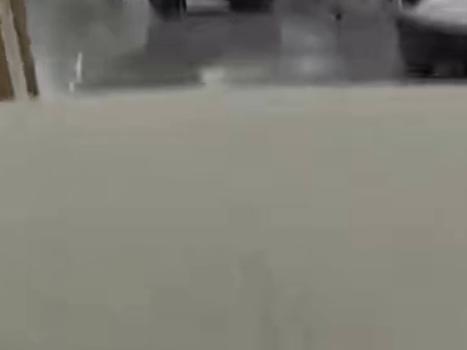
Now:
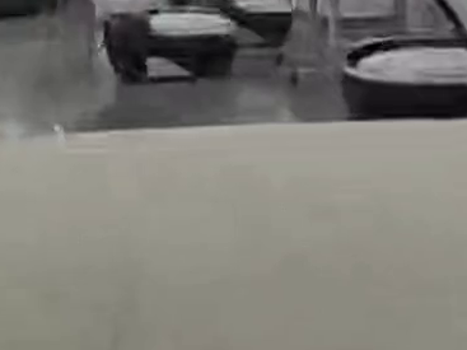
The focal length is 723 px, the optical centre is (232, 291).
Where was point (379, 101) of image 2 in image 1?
[437, 45]
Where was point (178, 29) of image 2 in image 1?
out of view
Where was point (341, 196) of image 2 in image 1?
out of view
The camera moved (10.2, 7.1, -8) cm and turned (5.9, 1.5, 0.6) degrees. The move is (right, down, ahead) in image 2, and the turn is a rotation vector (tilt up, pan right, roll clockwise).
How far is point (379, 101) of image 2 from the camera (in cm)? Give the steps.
Same point in image 1: (437, 45)
Lens distortion: too large to triangulate
Depth ≈ 249.8 cm
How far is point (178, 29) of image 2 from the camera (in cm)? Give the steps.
Same point in image 1: out of view, so can't triangulate
Depth ≈ 355.9 cm
